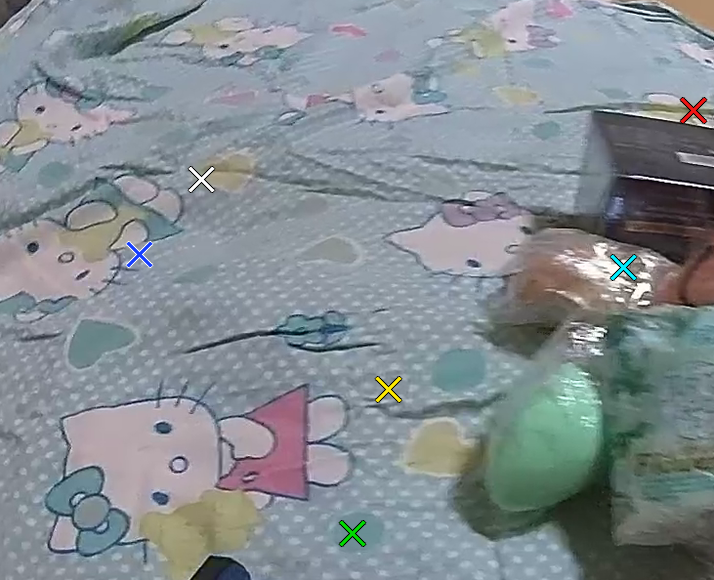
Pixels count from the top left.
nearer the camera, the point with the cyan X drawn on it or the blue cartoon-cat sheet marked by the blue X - The point with the cyan X drawn on it.
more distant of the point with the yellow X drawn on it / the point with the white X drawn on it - The point with the white X drawn on it.
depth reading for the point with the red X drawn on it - 40.7 centimetres.
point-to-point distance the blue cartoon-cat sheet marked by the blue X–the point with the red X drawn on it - 40.4 centimetres.
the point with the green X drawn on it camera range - 19.4 centimetres.
